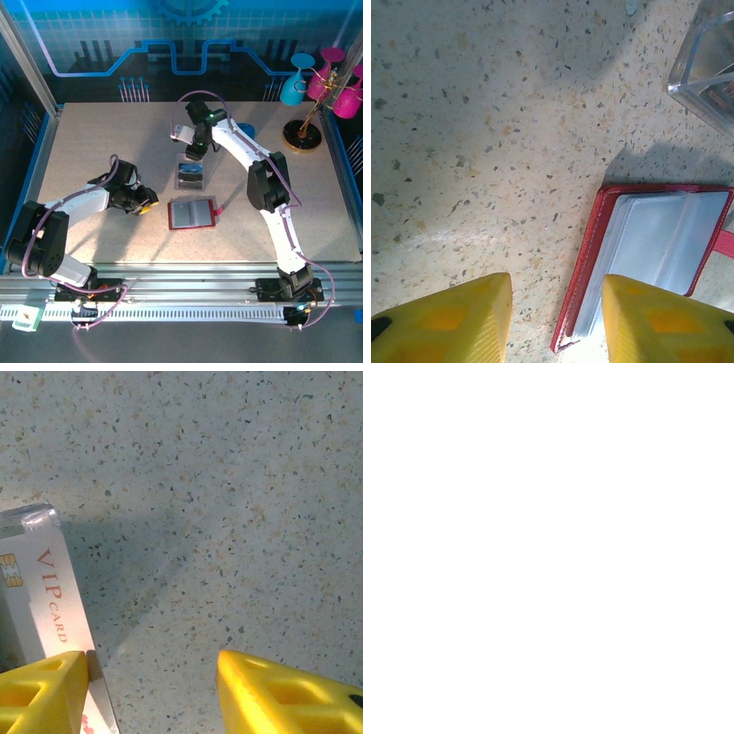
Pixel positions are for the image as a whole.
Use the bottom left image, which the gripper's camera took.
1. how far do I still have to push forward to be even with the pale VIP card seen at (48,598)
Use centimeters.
0.8
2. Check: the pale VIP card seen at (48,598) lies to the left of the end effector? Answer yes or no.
Yes
